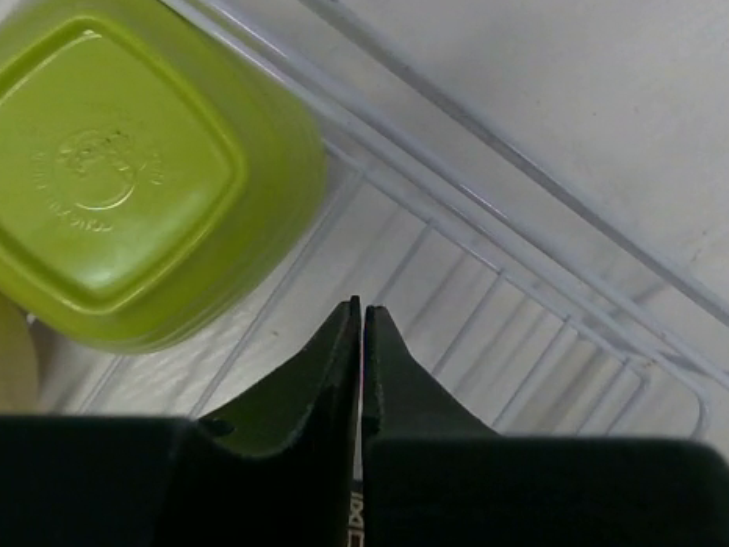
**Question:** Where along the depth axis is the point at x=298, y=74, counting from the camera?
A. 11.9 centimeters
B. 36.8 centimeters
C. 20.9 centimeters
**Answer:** C. 20.9 centimeters

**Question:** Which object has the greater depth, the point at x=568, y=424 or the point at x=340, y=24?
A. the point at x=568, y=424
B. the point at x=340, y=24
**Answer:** A. the point at x=568, y=424

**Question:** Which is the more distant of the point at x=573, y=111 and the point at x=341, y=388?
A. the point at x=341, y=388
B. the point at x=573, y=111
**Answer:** B. the point at x=573, y=111

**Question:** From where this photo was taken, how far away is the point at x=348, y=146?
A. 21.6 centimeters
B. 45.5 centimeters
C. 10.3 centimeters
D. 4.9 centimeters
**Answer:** A. 21.6 centimeters

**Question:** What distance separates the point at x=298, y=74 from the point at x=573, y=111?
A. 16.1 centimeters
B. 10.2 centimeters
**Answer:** B. 10.2 centimeters

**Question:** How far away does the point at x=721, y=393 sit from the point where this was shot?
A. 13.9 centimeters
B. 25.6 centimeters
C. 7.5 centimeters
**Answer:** B. 25.6 centimeters

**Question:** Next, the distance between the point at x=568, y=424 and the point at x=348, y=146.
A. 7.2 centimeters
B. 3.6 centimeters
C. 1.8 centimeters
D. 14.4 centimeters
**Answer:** D. 14.4 centimeters

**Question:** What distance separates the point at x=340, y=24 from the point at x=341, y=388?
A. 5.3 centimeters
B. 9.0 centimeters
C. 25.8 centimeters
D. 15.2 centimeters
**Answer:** D. 15.2 centimeters

